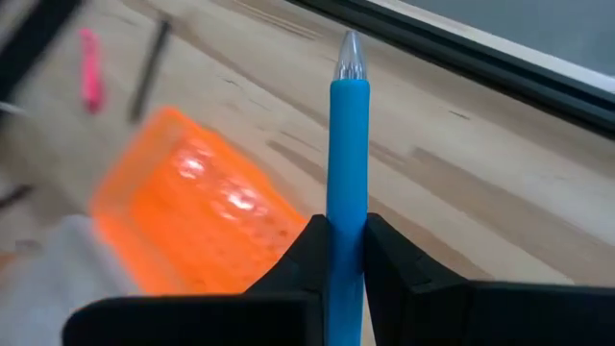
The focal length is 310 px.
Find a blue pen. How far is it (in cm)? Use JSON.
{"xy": [349, 111], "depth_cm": 9.4}
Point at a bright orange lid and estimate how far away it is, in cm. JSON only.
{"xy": [199, 226], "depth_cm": 29.3}
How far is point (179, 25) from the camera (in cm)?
38.1
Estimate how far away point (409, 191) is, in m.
0.246
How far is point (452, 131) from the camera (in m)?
0.248
